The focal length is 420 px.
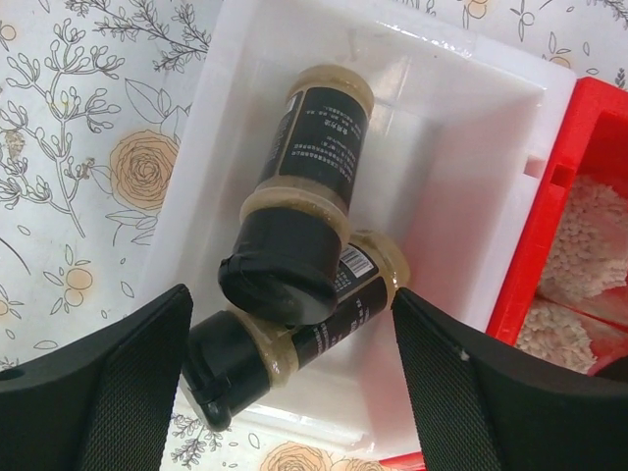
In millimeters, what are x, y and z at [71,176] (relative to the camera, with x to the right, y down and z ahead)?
(-120, -29, 203)

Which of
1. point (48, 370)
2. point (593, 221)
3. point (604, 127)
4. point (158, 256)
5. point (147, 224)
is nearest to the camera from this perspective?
point (48, 370)

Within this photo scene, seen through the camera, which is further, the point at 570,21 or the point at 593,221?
the point at 570,21

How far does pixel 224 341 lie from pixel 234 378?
13mm

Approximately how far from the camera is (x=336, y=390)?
21.4 centimetres

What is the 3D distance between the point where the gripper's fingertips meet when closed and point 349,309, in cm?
3.5

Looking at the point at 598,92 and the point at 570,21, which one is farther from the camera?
the point at 570,21

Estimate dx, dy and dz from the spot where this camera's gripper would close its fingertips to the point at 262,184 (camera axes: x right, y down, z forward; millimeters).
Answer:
(-11, -38, 2)

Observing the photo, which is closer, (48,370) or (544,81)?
(48,370)

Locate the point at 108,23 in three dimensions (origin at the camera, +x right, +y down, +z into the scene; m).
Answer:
(-0.099, -0.102, 0.198)

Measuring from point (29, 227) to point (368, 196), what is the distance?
0.171 meters

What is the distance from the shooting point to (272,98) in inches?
8.22

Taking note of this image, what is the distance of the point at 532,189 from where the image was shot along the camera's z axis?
14.9cm

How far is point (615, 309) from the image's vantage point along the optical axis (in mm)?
164

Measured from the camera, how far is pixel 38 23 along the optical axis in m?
0.194

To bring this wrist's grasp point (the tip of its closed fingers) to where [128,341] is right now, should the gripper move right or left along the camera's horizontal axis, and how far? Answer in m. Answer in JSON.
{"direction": "left", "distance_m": 0.034}

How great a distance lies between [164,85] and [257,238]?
0.382ft

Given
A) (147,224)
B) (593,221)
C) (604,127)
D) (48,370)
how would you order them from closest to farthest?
(48,370) < (604,127) < (593,221) < (147,224)

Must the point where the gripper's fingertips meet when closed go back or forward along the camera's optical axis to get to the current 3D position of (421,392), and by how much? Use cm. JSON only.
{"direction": "back", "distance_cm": 3.2}

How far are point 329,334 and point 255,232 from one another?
58mm

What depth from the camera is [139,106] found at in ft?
0.668

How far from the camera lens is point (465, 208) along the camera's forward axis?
0.173 m

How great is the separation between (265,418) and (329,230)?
9.4cm

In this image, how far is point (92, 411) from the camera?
0.248 feet

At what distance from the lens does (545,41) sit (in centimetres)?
22.5

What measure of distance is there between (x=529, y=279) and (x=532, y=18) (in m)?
0.152

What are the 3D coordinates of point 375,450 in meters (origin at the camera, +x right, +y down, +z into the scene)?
(0.027, 0.095, 0.185)
